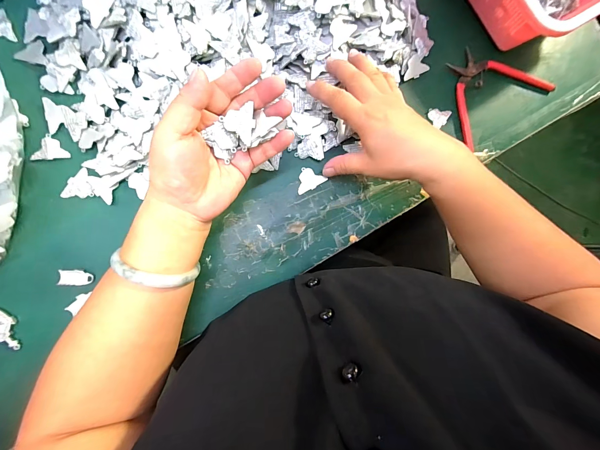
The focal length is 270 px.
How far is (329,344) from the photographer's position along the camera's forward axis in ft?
0.576

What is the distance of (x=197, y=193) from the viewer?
21.5 centimetres

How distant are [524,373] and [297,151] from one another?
267 mm

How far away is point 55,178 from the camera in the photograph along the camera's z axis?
283mm

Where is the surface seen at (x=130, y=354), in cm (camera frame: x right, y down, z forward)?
(-13.1, 10.0, 21.1)

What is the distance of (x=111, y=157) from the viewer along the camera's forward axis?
0.283 meters

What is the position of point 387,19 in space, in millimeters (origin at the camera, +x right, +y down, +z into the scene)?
(98, -232, 309)

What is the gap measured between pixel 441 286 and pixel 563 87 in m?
0.373

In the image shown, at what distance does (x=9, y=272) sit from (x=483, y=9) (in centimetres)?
60.5

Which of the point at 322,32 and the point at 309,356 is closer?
the point at 309,356

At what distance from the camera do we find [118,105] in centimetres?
29.2

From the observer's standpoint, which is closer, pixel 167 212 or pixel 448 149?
pixel 167 212

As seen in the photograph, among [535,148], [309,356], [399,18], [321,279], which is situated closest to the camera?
[309,356]

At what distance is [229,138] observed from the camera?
0.228 metres

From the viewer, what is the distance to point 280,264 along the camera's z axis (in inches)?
12.09

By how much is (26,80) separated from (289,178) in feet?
0.954

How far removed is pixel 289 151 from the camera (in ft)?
1.039

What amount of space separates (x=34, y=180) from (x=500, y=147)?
0.541 m

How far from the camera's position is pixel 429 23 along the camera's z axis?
0.349m

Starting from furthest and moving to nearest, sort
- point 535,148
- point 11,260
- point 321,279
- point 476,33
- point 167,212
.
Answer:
point 535,148 → point 476,33 → point 11,260 → point 321,279 → point 167,212

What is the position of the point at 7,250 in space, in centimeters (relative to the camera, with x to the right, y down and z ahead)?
(-28.7, 2.5, 26.9)

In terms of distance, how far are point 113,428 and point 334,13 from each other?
42.3 cm

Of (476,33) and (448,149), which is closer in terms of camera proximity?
(448,149)
